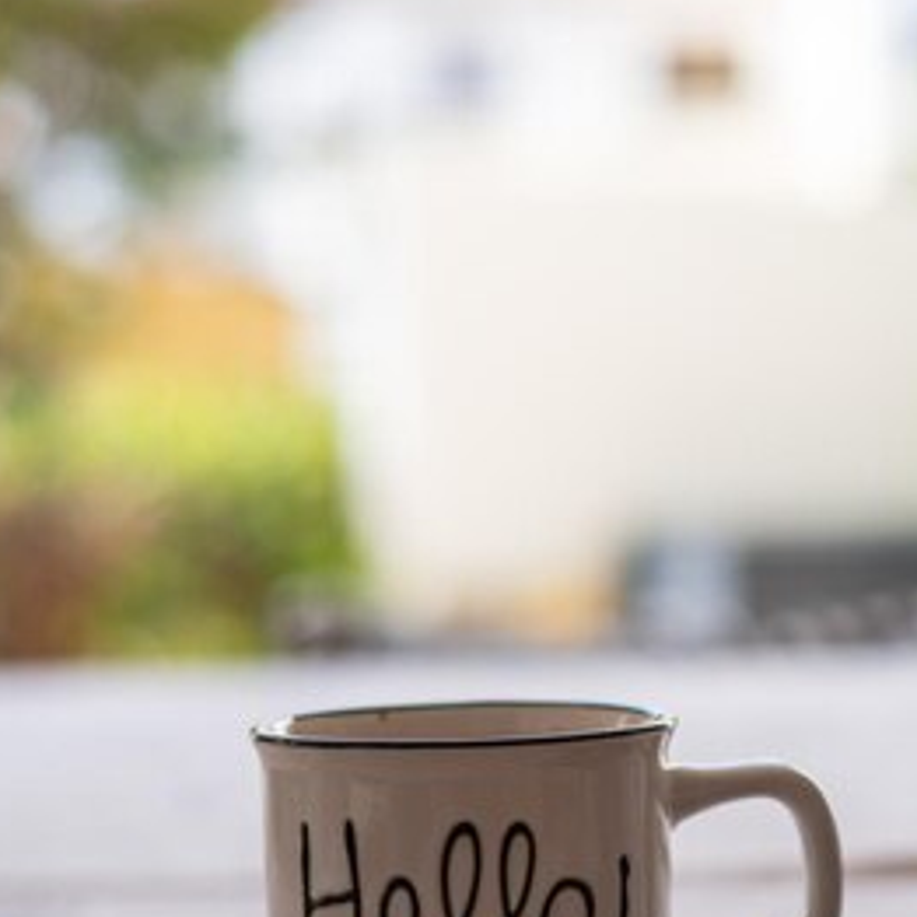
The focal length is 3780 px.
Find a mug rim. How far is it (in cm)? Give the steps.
Position in the image: (498, 740)
Edge pixels: (253, 733), (673, 719)
Span in pixels = √((673 − 253)² + (733 − 719)²) = 420 px
Physical span ≈ 9.1 cm
Distance from the camera = focal length × physical span / span in pixels = 3780 × 9.1 / 420 = 81.9 cm
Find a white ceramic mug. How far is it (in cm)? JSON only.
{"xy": [498, 915], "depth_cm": 78.3}
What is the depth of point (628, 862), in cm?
80.0
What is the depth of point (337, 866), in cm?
78.6
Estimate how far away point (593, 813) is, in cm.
79.2
